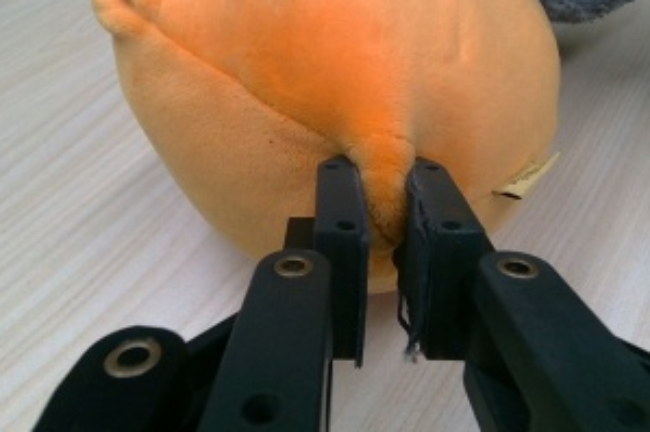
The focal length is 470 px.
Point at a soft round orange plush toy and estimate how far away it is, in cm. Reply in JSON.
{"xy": [338, 35], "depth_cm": 12.3}
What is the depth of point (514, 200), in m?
0.17
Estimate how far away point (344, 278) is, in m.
0.08
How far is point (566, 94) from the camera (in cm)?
22.6
